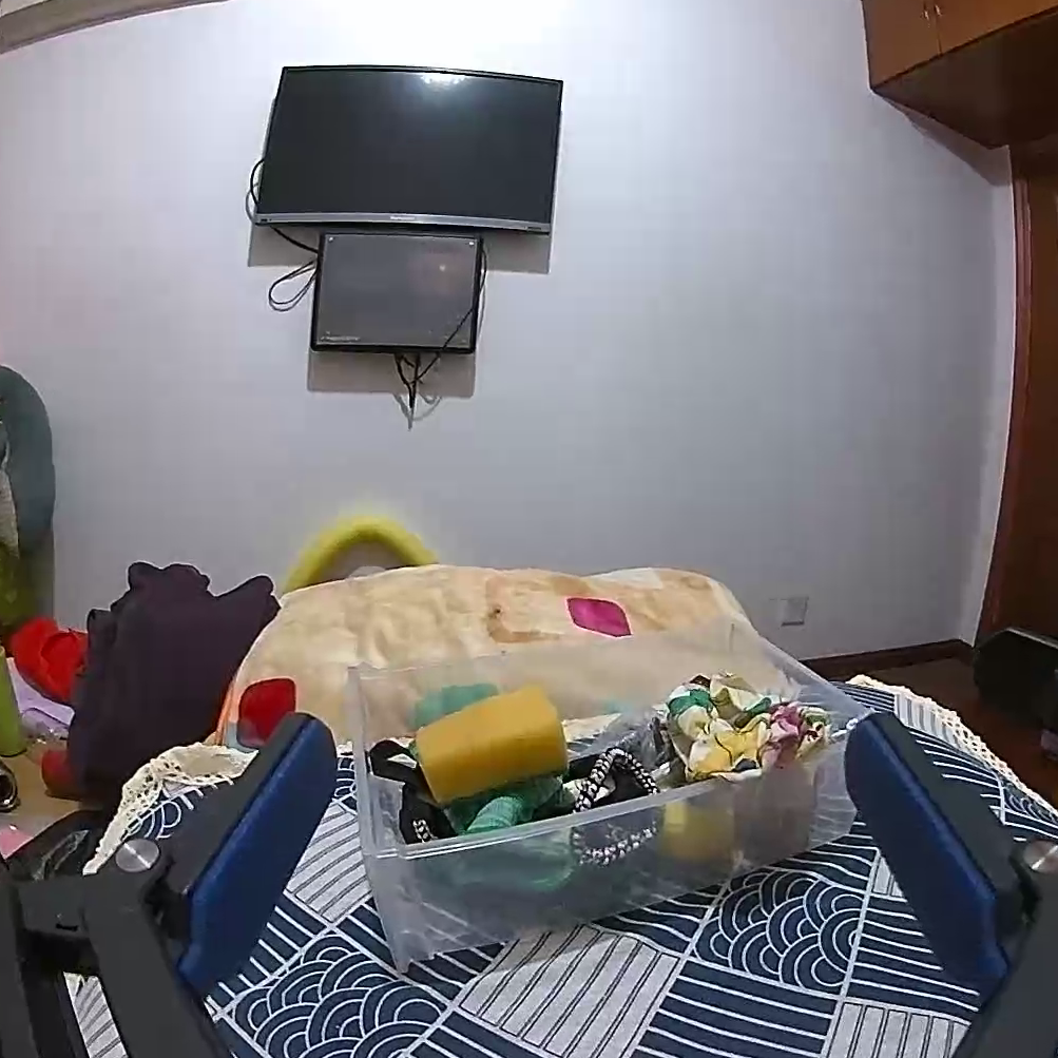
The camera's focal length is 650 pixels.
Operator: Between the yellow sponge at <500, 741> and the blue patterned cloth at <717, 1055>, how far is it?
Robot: Straight line: 16.4 cm.
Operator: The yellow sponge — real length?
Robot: I'd say 6.5 cm.
